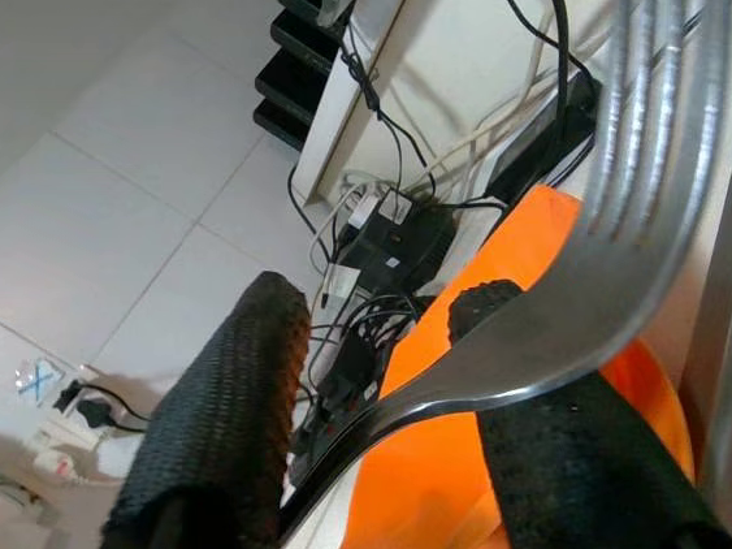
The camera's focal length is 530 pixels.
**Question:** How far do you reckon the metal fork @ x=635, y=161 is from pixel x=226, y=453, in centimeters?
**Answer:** 10.1 cm or so.

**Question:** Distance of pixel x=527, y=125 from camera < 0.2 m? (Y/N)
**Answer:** N

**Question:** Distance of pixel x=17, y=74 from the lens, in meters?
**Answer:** It's roughly 0.835 m from the lens.

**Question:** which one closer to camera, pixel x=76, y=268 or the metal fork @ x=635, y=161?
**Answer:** The metal fork @ x=635, y=161 is in front.

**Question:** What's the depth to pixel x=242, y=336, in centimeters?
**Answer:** I'd estimate 7.7 cm.

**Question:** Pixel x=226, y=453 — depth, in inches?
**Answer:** 2.4 in.

